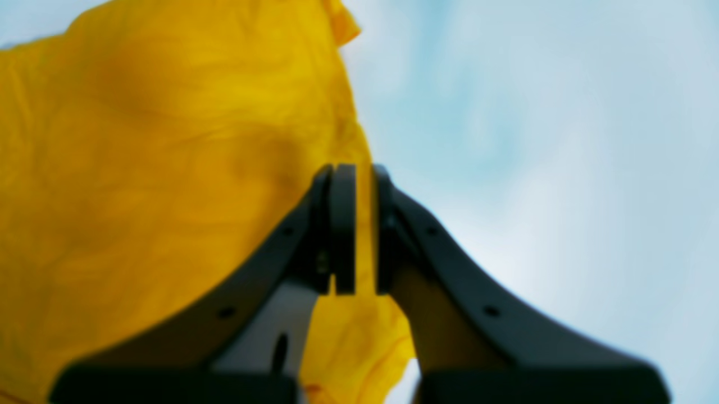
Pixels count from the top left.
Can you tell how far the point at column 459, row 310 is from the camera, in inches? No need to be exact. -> 2 inches
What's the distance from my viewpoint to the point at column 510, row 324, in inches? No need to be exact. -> 2 inches
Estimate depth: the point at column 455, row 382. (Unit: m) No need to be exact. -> 0.04 metres
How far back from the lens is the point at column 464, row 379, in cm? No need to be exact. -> 4 centimetres
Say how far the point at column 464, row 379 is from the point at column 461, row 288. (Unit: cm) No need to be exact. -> 3 centimetres
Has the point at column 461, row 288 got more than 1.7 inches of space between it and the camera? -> Yes
